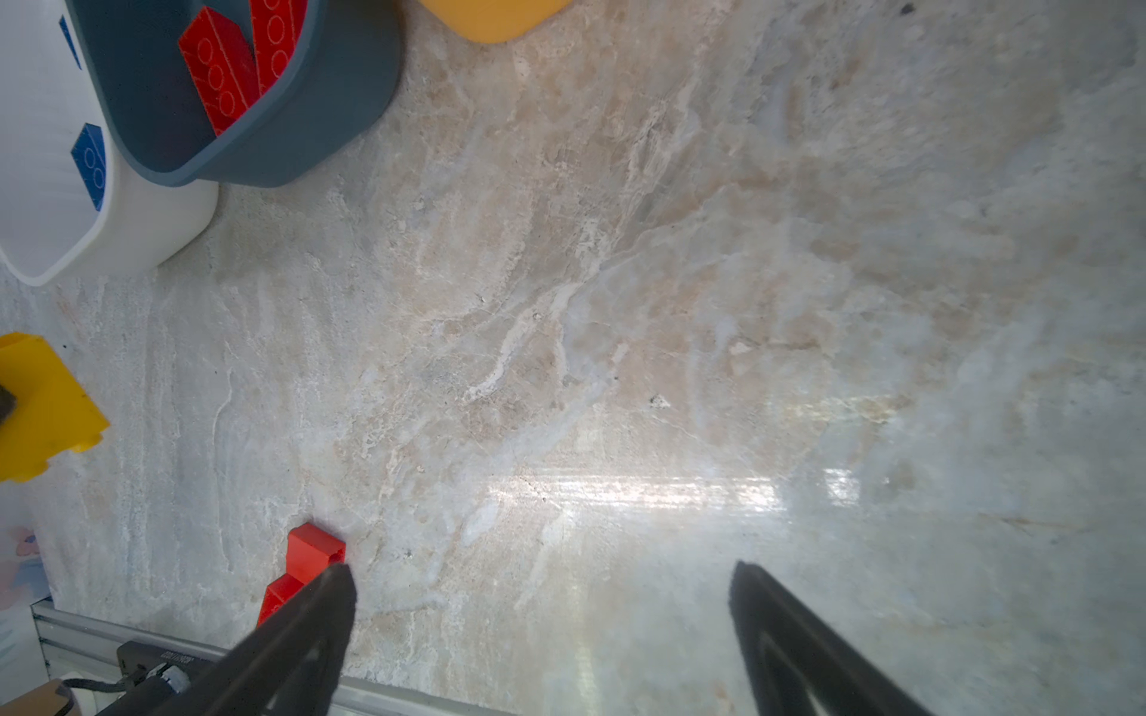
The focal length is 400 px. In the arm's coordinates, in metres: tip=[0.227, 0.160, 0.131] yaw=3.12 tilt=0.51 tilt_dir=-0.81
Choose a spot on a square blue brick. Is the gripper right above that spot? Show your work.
Square blue brick: at (89, 145)
Spot straight below the gripper: (626, 437)
Offset right in the picture: about -0.385 m
Offset up in the picture: about 0.174 m
Picture right, in the arm's axes = (cos(yaw), sin(yaw)) = (cos(3.12), sin(3.12)) = (-1.000, 0.022)
Picture up, in the arm's axes = (-sin(yaw), cos(yaw)) = (-0.022, -1.000)
Move = offset right * picture right + offset up * picture up = -0.385 * (-1.000, 0.022) + 0.174 * (-0.022, -1.000) = (0.381, -0.182) m
New position = tip + move = (0.227, 0.160) + (0.381, -0.182) = (0.608, -0.022) m
Distance to move = sqrt(0.381^2 + (-0.182)^2) = 0.422 m
Lined up (within 0.02 m)? 0.422 >= 0.02, so no
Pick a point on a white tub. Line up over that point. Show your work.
White tub: at (133, 230)
Spot straight below the gripper: (626, 437)
Offset right in the picture: about -0.296 m
Offset up in the picture: about 0.108 m
Picture right, in the arm's axes = (cos(yaw), sin(yaw)) = (cos(3.12), sin(3.12)) = (-1.000, 0.022)
Picture up, in the arm's axes = (-sin(yaw), cos(yaw)) = (-0.022, -1.000)
Move = offset right * picture right + offset up * picture up = -0.296 * (-1.000, 0.022) + 0.108 * (-0.022, -1.000) = (0.294, -0.115) m
New position = tip + move = (0.227, 0.160) + (0.294, -0.115) = (0.521, 0.045) m
Distance to move = sqrt(0.294^2 + (-0.115)^2) = 0.316 m
Lined up before the move (within 0.02 m)? 0.316 >= 0.02, so no
